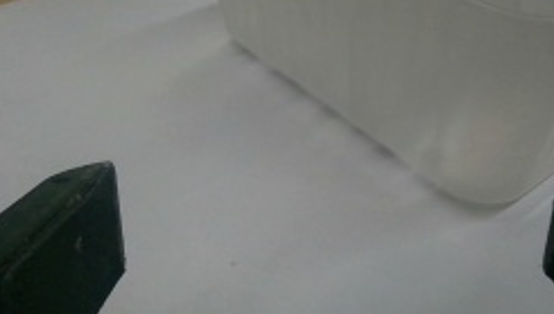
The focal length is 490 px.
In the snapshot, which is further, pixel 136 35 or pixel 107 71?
pixel 136 35

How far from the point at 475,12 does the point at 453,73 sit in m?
0.026

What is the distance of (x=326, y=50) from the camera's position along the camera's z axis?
23.3 centimetres

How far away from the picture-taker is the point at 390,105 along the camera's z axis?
0.696 ft

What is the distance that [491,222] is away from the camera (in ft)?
0.657

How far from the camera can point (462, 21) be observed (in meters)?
0.158

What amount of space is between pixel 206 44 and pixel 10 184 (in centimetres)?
14.8

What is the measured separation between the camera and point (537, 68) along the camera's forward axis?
0.151m

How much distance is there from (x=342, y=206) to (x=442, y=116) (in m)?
0.057

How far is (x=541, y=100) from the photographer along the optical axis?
0.159 metres

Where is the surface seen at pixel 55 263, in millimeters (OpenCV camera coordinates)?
(-34, 16, 75)

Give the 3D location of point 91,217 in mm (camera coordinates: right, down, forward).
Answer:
(-32, 11, 86)

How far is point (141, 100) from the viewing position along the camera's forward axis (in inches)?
11.15

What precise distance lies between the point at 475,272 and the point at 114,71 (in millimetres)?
238

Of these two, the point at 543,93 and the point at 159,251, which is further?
the point at 159,251

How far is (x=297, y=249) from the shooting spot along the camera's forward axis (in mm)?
198

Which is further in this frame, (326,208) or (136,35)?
(136,35)

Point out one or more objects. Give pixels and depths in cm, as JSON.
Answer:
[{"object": "container", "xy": [489, 91], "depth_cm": 16.5}]
